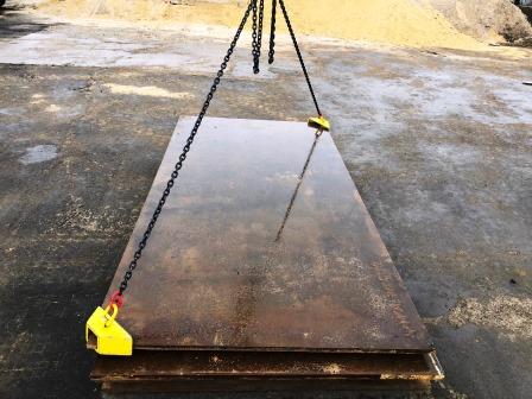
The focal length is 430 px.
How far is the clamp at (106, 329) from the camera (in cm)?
187.5
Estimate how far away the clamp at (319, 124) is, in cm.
439.8
